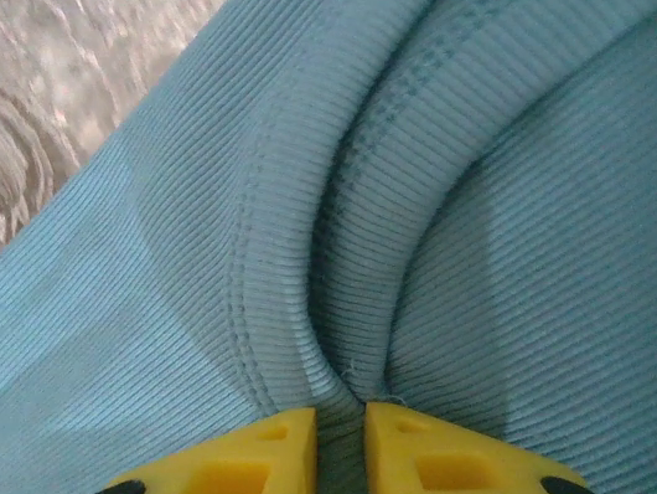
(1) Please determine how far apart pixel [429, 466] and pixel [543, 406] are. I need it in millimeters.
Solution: 24 mm
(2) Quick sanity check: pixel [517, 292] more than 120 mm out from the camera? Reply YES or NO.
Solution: NO
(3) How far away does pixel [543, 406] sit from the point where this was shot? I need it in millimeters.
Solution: 81 mm
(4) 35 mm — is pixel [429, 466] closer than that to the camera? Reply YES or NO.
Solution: NO
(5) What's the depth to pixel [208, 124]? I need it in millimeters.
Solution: 100 mm
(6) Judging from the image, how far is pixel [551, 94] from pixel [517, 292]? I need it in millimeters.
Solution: 34 mm
